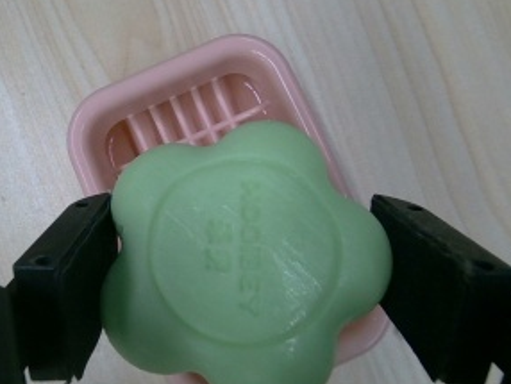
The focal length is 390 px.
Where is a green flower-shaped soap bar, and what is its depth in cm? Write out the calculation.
Pixel: (252, 267)
Edges: (122, 247), (388, 276)
Size in the image = sqrt((388 - 122)^2 + (276 - 247)^2) = 268 px
True size: about 5.2 cm
Distance = focal length * true size / size in the image = 390 * 5.2 / 268 = 7.6 cm
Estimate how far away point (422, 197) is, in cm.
16.5
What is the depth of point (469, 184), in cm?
16.5
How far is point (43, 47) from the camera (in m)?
0.17
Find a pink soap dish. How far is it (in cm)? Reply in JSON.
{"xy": [226, 86], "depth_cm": 14.6}
